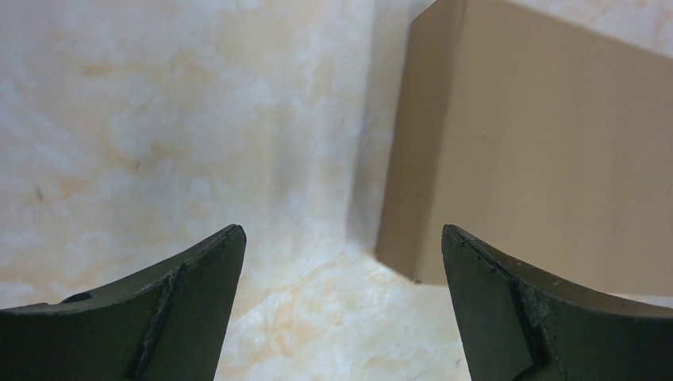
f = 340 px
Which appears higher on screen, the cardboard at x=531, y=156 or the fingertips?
The cardboard at x=531, y=156

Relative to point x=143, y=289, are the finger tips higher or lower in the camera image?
Higher

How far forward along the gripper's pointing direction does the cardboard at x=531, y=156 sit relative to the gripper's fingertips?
3 in

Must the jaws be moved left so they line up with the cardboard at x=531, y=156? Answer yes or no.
No

